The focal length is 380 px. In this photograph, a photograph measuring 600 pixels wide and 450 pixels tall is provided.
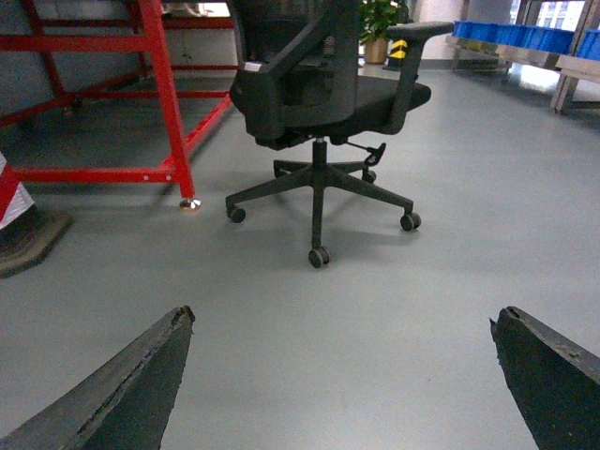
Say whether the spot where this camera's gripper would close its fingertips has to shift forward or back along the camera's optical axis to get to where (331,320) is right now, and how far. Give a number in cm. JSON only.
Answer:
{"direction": "forward", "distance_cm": 79.7}

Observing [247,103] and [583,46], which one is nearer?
[247,103]

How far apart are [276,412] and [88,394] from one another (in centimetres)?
70.3

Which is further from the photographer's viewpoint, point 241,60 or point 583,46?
point 583,46

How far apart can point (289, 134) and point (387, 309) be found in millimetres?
550

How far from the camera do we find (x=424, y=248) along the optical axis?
114.9cm

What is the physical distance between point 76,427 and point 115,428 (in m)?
0.010

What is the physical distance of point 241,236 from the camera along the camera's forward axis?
1.212 m

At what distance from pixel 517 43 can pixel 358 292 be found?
9.130ft

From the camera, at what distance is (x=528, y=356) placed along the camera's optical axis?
0.084 m

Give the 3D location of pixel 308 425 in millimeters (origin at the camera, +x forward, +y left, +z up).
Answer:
(683, -6, -352)

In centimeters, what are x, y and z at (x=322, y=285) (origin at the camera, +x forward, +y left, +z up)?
(100.6, -4.6, -14.1)

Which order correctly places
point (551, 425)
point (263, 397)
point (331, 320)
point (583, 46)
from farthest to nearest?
point (583, 46) → point (331, 320) → point (263, 397) → point (551, 425)

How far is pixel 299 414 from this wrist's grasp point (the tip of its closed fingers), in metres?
0.677

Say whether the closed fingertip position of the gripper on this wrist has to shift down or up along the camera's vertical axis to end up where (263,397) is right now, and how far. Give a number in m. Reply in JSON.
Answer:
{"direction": "down", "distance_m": 0.299}

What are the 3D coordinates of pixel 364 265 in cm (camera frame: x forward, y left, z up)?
(107.9, -16.8, -9.4)

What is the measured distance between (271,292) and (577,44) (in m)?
2.483

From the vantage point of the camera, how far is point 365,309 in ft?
3.037

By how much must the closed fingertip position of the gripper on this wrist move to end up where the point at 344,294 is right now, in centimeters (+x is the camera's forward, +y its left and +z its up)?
(87.2, -9.1, -13.8)

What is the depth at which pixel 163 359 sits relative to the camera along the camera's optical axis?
0.284ft

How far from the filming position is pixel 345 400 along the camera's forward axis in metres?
0.722

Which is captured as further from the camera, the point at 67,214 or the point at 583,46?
the point at 583,46

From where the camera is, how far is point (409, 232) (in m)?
1.230

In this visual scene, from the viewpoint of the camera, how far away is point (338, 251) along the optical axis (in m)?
1.136

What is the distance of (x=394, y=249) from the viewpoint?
1144 mm

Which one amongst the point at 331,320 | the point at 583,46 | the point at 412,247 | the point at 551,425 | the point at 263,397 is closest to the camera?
the point at 551,425

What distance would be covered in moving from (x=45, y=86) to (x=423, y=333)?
271.2 centimetres
